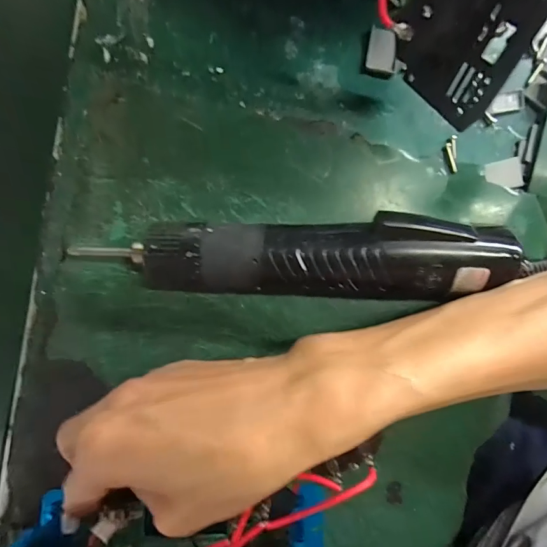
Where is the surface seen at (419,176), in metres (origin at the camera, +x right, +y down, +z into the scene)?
(0.090, -0.059, 0.220)

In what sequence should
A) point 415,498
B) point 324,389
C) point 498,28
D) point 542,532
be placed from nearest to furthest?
point 324,389, point 498,28, point 415,498, point 542,532

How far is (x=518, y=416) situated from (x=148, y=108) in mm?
437

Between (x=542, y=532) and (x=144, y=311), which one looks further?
(x=542, y=532)

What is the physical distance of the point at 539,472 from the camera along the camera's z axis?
1.039 feet

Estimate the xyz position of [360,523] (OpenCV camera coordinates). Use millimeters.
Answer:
(56, 162, 221)

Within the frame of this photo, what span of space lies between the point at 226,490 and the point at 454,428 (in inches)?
6.10

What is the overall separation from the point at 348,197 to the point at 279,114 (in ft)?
0.20

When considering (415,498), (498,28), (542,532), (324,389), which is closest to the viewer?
(324,389)

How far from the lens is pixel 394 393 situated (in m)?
0.14

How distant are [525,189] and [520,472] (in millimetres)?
283

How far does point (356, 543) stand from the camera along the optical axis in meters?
0.22

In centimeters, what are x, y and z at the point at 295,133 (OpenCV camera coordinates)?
(1.4, -8.2, 22.1)

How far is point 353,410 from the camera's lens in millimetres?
136

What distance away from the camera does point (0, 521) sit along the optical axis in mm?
227

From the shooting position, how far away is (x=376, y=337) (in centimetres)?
16.5

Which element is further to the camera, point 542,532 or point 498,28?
point 542,532

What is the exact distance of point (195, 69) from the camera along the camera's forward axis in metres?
0.22

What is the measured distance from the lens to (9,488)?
23.0 centimetres

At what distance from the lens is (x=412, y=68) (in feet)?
0.66

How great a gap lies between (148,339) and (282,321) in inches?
3.18

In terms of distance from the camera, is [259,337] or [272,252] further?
[259,337]

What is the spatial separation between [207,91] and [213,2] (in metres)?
0.05
